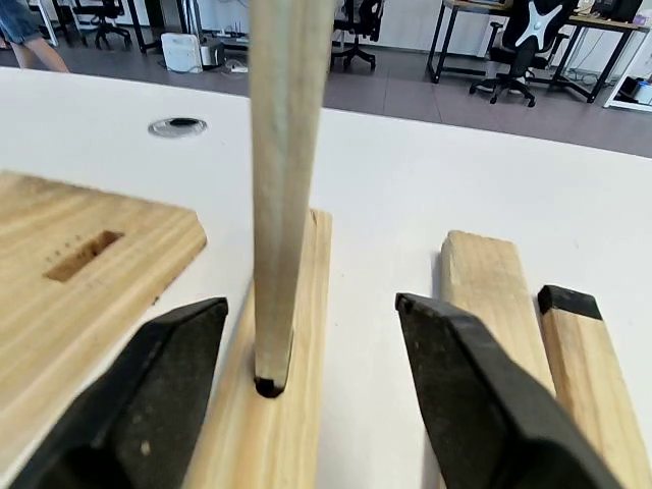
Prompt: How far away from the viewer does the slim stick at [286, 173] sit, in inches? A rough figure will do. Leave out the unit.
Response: 2

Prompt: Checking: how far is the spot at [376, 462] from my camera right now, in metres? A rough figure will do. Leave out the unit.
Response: 0.12

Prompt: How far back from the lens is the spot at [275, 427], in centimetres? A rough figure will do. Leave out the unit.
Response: 10

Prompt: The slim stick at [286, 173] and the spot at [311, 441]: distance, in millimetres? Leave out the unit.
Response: 88

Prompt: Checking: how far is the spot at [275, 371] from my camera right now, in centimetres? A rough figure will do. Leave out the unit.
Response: 10

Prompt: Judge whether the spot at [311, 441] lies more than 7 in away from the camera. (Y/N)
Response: N

